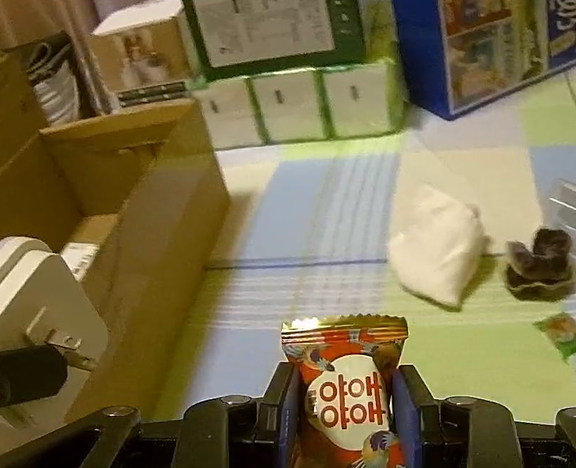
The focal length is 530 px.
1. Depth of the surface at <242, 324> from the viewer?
roughly 45.7 cm
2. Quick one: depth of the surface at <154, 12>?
roughly 66.4 cm
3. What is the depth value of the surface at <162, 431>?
roughly 9.1 cm
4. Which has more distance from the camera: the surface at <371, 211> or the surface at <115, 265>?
the surface at <371, 211>
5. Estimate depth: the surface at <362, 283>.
roughly 46.1 cm
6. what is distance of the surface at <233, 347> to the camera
roughly 43.8 cm
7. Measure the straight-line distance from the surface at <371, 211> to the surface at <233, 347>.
roughly 19.9 cm
